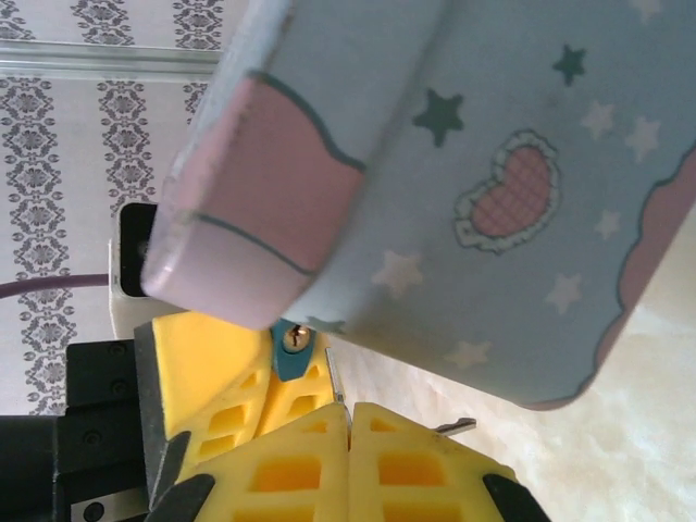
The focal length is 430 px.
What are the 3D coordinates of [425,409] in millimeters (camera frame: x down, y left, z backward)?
(86, -46, -256)

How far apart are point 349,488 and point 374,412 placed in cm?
2.4

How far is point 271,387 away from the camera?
0.391 feet

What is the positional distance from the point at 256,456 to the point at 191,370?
0.163 feet

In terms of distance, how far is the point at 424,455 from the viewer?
7.0cm

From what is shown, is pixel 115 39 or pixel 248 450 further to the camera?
pixel 115 39

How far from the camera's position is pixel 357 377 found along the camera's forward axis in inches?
14.38

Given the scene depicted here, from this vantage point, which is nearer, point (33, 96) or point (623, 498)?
point (623, 498)

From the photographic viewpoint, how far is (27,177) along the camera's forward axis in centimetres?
64.8

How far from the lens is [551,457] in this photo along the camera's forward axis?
163 mm

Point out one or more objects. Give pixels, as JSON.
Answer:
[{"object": "key", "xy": [339, 395]}]

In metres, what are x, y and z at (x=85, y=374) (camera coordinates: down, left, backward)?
(0.039, 0.094, -0.152)

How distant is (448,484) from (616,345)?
0.098 m

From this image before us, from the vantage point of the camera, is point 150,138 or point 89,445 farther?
point 150,138

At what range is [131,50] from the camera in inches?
27.07

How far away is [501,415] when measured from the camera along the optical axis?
19.0 centimetres

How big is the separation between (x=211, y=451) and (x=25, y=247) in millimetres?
689

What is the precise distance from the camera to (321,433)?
78 millimetres
